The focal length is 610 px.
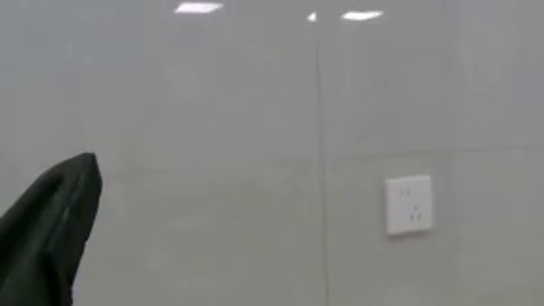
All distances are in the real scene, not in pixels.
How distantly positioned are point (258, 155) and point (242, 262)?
4.98 inches

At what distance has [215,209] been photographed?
68.5 cm

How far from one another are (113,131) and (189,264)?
0.554ft

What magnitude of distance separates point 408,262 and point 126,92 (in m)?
0.447

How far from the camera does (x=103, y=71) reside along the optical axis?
62.1cm

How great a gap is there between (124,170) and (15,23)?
0.569 ft

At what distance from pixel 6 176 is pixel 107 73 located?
0.141 metres

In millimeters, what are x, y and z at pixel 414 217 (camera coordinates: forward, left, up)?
(821, -194, -90)

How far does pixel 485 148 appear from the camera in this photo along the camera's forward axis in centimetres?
87.0

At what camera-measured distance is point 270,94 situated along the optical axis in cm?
70.3

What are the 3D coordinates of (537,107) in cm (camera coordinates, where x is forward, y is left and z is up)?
(89.6, -39.5, 6.7)

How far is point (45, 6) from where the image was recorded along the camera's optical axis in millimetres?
592

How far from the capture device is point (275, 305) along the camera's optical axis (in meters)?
0.727

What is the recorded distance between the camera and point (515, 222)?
0.914 metres

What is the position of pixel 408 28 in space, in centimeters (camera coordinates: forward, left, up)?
(78.2, -17.3, 15.7)

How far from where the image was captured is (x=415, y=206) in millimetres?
819

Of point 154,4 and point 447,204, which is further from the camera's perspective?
point 447,204

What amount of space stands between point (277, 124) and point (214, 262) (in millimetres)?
176

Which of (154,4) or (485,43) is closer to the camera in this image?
(154,4)

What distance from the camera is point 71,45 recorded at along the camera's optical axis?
23.82 inches
